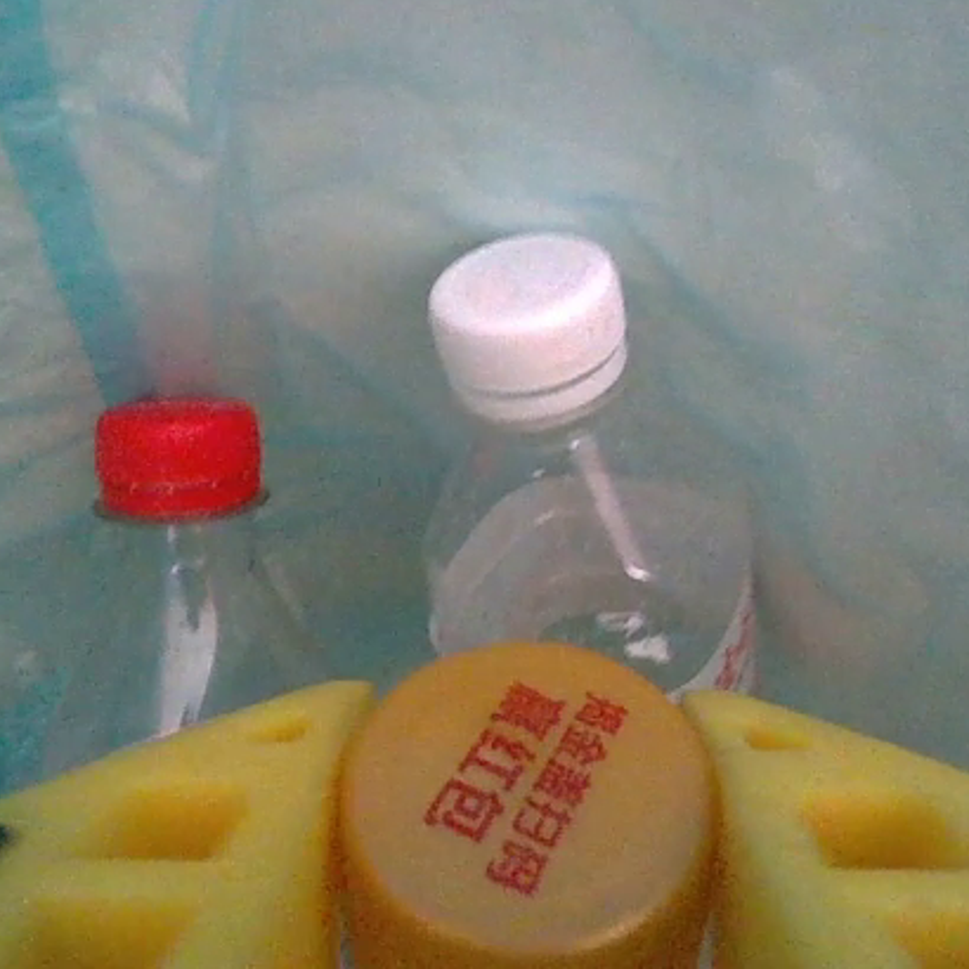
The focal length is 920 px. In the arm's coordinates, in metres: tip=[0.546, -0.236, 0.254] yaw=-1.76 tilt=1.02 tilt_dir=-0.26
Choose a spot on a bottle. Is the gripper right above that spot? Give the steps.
Bottle: pixel (204, 639)
Where the gripper would land: (522, 738)
Gap right in the picture: about -0.053 m
Gap up in the picture: about 0.035 m
Picture right, in the arm's axes = (cos(yaw), sin(yaw)) = (cos(-1.76), sin(-1.76)) = (-0.188, -0.982)
Picture up, in the arm's axes = (-sin(yaw), cos(yaw)) = (0.982, -0.188)
Move = gap right * picture right + gap up * picture up = -0.053 * (-0.188, -0.982) + 0.035 * (0.982, -0.188) = (0.044, 0.045) m
New position = tip + move = (0.546, -0.236) + (0.044, 0.045) = (0.590, -0.191) m
Length of the move = sqrt(0.044^2 + 0.045^2) = 0.063 m
Lined up (within 0.02 m)? 0.063 >= 0.02, so no
